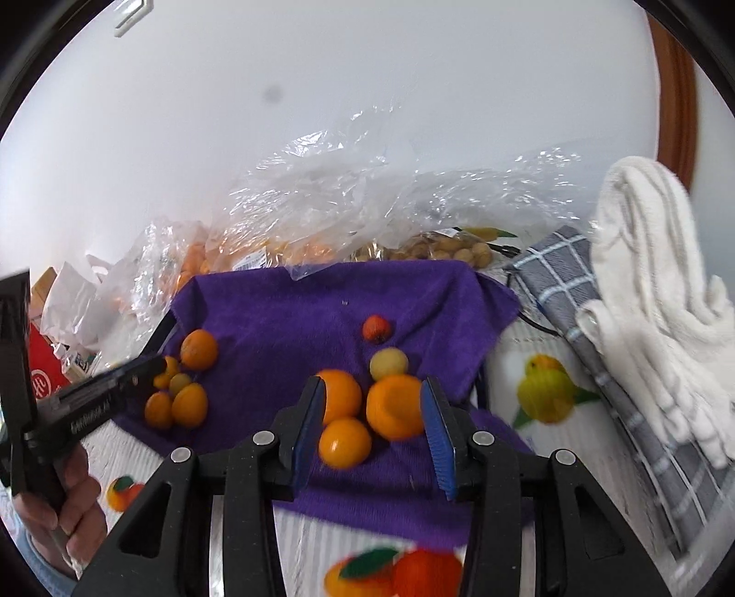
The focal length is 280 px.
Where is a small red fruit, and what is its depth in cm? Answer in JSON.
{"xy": [376, 328], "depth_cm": 22.8}
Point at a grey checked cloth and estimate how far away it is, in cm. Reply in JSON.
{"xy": [555, 270], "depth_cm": 21.5}
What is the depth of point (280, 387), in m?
0.217
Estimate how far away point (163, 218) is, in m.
0.316
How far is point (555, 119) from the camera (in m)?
0.240
